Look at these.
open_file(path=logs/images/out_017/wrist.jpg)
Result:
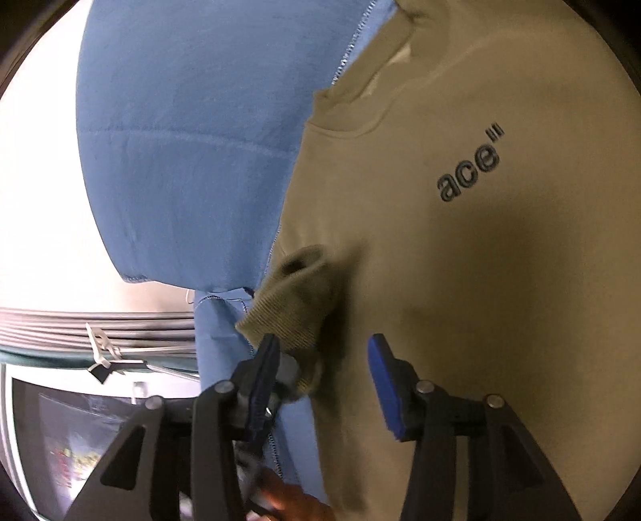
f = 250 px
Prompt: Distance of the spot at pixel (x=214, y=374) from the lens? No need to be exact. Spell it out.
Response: forty-eight centimetres

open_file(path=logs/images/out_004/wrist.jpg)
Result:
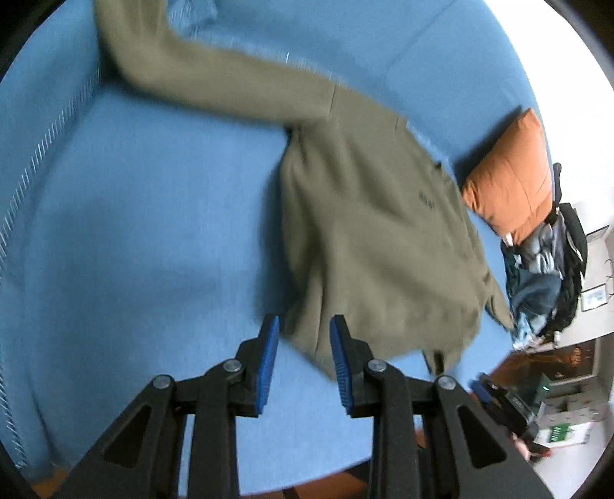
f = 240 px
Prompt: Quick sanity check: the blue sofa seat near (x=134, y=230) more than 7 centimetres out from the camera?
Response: yes

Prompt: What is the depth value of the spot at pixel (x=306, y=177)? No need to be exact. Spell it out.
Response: twenty-four centimetres

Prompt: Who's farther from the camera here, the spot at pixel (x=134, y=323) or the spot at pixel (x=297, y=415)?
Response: the spot at pixel (x=297, y=415)

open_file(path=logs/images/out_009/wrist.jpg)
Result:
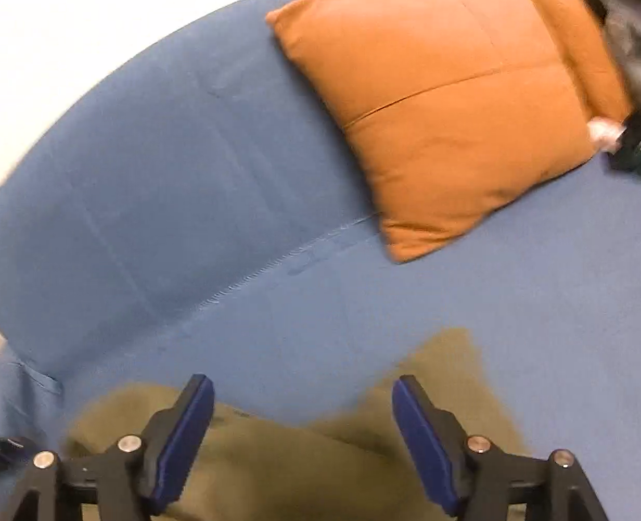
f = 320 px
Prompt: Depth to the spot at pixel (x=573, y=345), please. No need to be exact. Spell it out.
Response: twenty-three centimetres

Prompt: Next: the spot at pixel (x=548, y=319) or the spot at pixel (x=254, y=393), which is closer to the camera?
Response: the spot at pixel (x=548, y=319)

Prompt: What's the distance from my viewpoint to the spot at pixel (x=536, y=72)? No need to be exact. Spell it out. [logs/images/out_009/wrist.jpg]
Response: twenty-seven centimetres

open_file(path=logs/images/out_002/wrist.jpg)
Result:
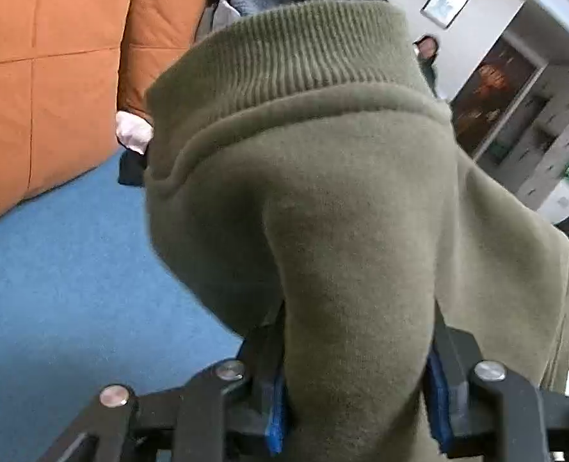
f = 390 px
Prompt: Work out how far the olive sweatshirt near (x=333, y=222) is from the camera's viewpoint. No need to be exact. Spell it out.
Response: nine centimetres

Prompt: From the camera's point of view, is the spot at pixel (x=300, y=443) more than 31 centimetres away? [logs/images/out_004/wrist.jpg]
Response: no

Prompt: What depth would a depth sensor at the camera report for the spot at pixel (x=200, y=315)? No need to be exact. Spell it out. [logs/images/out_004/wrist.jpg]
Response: sixteen centimetres

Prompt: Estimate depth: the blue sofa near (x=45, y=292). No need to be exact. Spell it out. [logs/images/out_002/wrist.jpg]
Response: thirty-nine centimetres

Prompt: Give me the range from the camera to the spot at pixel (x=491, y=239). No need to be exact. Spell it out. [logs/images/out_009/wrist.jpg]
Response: thirty-seven centimetres

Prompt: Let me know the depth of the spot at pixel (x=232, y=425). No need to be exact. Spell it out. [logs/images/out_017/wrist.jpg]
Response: six centimetres

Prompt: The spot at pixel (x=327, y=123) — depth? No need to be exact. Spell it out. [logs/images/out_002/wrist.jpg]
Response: nine centimetres

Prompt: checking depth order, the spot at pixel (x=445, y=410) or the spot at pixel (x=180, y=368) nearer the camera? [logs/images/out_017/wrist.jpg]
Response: the spot at pixel (x=445, y=410)

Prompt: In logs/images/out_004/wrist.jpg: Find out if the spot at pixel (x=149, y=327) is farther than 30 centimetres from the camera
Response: no

